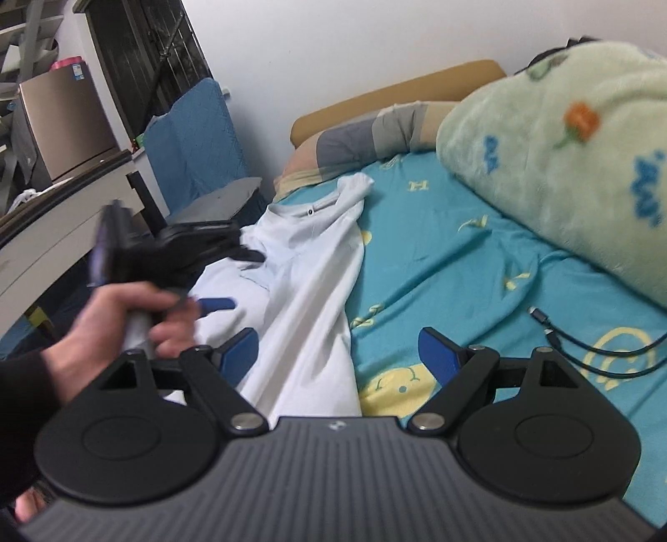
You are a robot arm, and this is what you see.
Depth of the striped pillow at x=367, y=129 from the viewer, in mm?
771 millimeters
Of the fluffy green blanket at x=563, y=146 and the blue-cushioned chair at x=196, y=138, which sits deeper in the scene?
The blue-cushioned chair
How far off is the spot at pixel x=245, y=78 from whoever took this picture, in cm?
116.2 centimeters
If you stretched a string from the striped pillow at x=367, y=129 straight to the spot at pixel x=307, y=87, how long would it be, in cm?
54.1 centimeters
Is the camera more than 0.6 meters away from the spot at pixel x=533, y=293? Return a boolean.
False
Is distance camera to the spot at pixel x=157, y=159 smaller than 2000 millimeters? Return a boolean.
True
